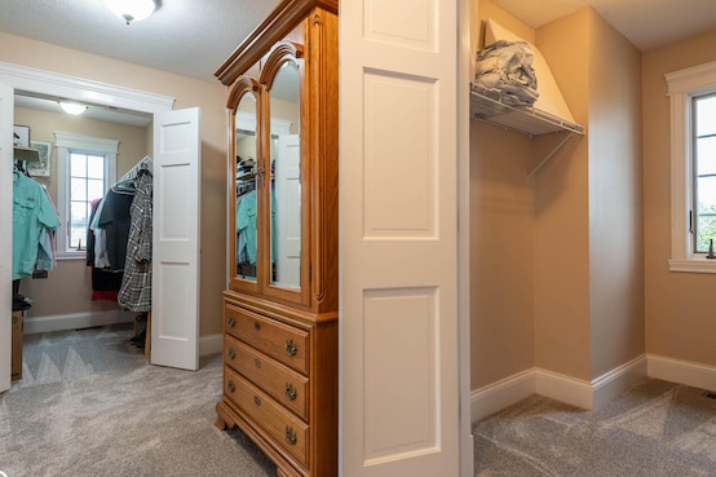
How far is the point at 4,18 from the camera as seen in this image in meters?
2.58

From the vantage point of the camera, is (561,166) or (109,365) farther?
(109,365)

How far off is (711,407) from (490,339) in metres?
1.44

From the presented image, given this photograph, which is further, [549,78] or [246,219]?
[549,78]

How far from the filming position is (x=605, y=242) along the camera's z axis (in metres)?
2.58

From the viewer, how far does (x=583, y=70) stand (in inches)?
97.3

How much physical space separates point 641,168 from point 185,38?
3.59 meters

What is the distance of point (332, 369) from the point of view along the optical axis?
1.44m

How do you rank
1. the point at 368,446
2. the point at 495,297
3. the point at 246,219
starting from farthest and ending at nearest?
1. the point at 495,297
2. the point at 246,219
3. the point at 368,446

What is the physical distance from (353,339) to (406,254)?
357mm

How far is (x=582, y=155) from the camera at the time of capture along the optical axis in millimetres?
2448

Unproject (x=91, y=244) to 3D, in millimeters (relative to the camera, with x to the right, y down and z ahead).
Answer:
(-2819, 71, 4019)

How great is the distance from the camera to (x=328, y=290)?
1449mm

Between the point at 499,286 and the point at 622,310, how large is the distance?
3.46 ft

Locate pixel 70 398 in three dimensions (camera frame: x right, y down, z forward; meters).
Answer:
(-1.85, 1.03, 2.44)

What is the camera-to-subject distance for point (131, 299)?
10.8 feet

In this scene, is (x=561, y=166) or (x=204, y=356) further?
(x=204, y=356)

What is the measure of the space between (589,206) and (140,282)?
3.49 metres

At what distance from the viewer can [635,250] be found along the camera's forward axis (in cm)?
294

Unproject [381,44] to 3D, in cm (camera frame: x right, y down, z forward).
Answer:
(8, -69, 138)

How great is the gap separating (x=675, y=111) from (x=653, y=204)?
2.24 feet

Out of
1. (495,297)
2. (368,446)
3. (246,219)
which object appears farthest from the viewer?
(495,297)

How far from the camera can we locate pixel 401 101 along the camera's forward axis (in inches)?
55.9
